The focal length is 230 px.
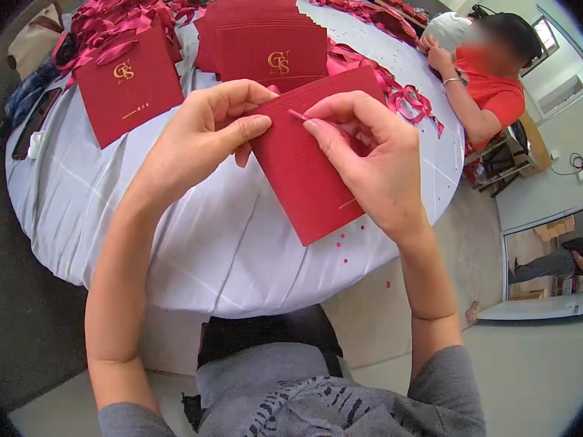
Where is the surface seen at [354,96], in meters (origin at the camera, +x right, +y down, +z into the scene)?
(0.042, -0.083, 0.131)

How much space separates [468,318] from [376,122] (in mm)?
2045

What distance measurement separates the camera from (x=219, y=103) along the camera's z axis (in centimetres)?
13.9

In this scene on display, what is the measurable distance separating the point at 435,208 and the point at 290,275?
28.0 centimetres

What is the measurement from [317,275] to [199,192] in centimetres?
16.4

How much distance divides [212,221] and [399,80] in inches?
20.86

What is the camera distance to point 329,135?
0.493 feet

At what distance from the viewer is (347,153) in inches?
5.81

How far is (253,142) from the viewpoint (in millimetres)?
183

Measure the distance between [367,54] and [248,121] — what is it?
470 mm

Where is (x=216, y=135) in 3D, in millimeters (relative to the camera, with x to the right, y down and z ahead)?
(-50, -55, 136)

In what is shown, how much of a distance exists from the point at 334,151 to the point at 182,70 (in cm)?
31.3

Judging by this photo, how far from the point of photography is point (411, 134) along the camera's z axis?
0.121 meters

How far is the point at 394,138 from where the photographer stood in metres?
0.124

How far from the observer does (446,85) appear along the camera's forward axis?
17.97 inches

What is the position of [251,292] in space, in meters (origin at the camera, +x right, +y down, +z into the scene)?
(-0.042, 0.078, 0.225)

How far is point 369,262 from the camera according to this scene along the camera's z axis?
271 mm

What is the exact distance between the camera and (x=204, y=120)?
135 mm
